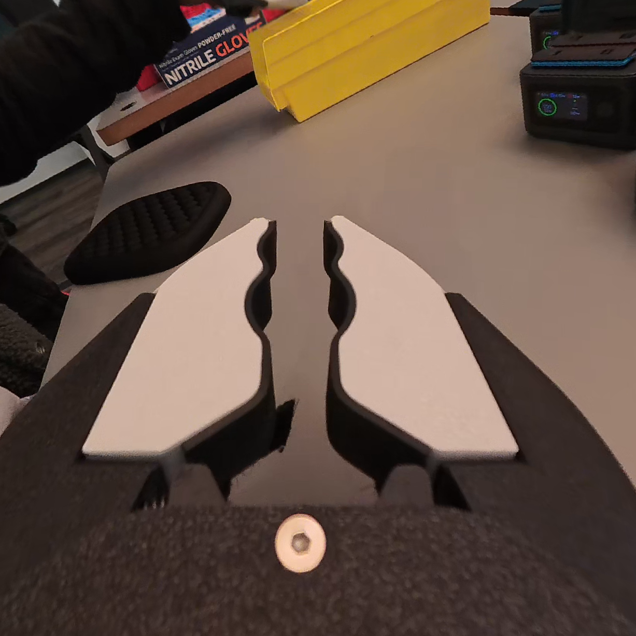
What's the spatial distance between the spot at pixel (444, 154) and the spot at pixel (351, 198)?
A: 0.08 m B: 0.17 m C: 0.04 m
A
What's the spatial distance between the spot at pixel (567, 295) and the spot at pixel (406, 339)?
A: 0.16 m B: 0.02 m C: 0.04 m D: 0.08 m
A
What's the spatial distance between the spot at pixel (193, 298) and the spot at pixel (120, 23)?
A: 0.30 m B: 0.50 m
B
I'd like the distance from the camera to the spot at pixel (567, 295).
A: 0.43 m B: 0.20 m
B
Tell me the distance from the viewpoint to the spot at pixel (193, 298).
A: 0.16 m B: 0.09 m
B
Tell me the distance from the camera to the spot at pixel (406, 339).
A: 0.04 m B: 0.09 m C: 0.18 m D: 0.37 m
B
